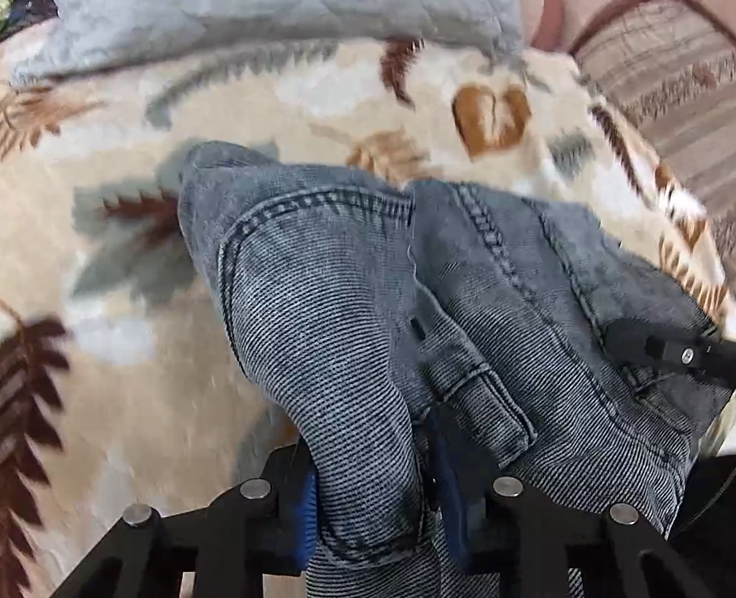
> How much distance separates the camera from the grey-blue denim pants at (352, 322)? [millimeters] Leave out the unit.
110
> In this photo, does point (168, 327) lie less than 300 mm from the point the shot was taken from?
yes
